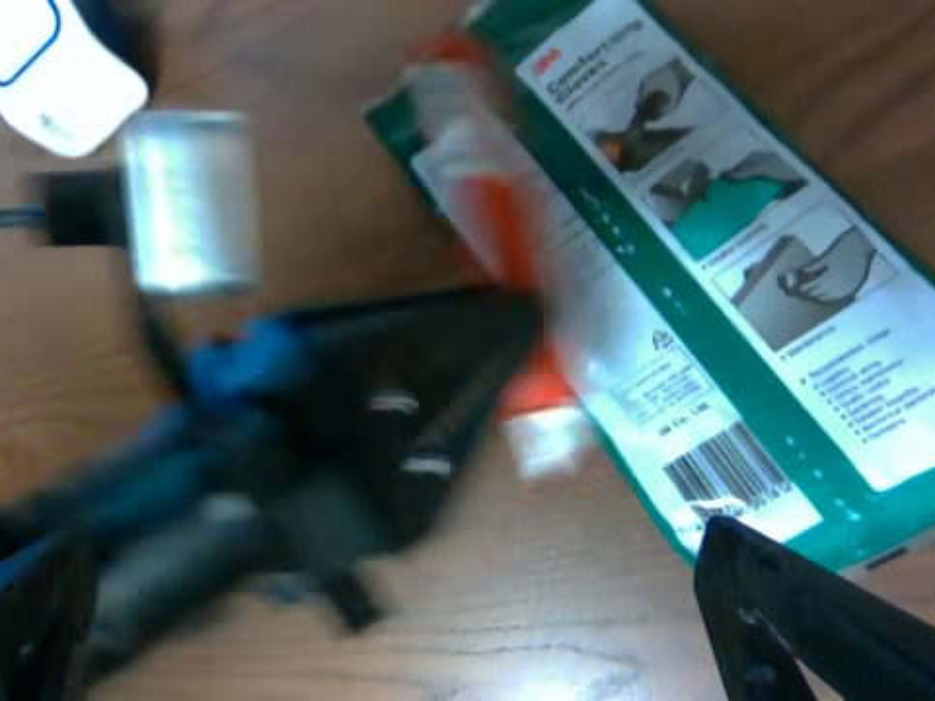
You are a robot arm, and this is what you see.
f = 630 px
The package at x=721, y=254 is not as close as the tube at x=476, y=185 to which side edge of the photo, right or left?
left
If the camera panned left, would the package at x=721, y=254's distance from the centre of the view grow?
yes
